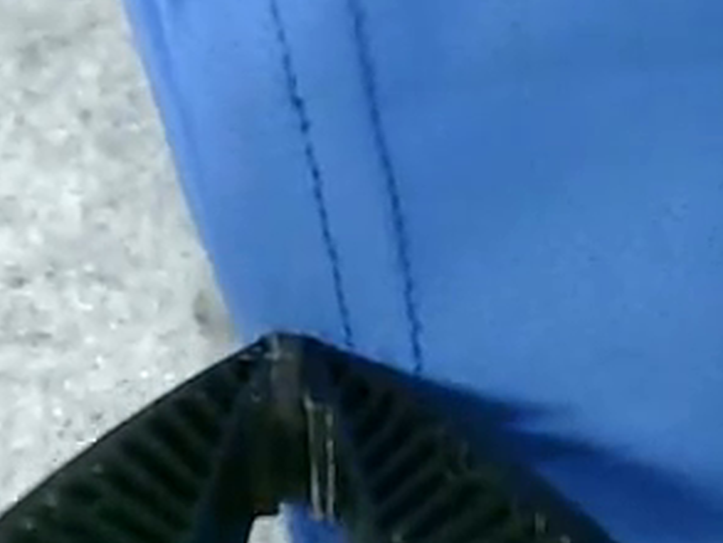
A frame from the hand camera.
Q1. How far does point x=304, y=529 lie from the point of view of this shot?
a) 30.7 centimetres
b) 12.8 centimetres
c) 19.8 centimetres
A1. b

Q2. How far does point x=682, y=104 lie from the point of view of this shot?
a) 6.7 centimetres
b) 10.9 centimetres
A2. b

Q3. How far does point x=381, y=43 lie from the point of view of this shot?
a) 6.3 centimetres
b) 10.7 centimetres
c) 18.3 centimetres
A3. b

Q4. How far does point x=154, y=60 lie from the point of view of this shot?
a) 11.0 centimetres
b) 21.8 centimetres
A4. a

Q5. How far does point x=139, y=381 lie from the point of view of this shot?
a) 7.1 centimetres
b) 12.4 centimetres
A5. b

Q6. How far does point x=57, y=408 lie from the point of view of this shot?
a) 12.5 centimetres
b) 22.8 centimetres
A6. a

